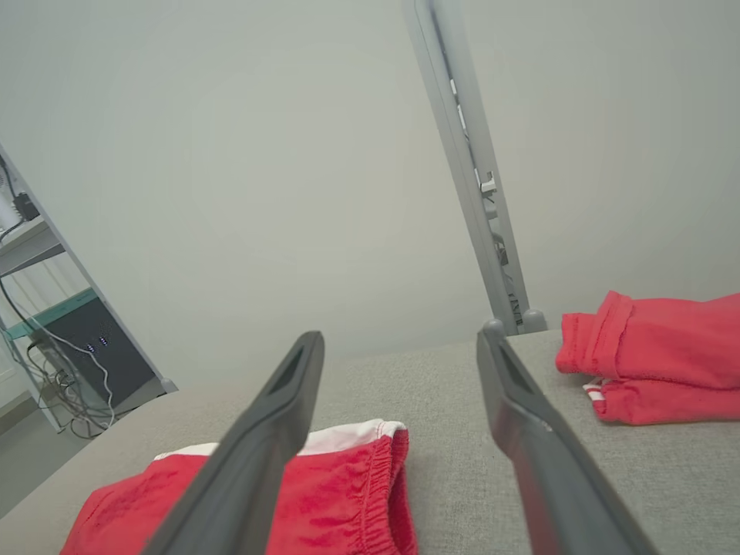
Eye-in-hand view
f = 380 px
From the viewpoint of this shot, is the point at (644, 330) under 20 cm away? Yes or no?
no
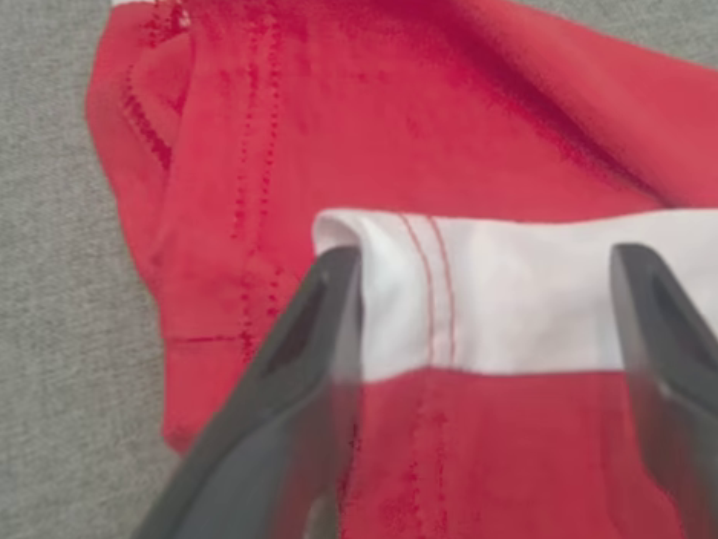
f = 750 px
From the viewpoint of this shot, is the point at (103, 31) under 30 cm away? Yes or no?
yes
